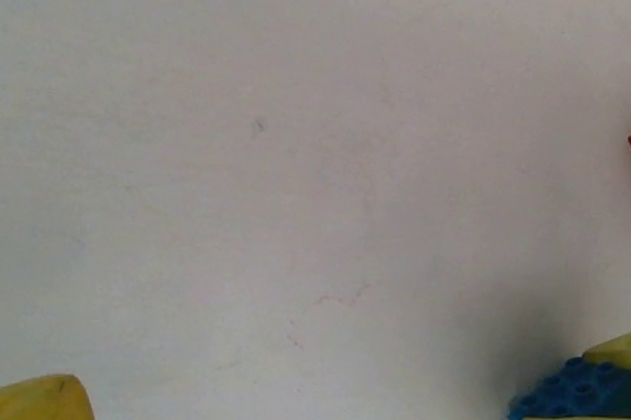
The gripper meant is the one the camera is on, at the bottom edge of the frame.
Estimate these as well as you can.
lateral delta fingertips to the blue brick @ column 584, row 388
3.3 inches to the right
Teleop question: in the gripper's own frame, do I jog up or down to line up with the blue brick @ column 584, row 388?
down
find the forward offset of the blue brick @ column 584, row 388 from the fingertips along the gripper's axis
4.8 inches
